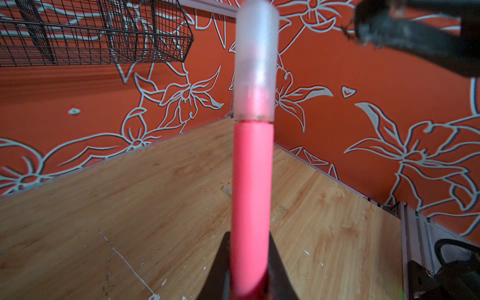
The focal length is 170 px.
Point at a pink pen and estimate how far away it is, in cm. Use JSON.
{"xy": [257, 17], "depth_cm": 5.3}
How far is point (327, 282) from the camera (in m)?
0.332
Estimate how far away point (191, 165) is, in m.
0.515
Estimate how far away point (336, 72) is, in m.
0.552
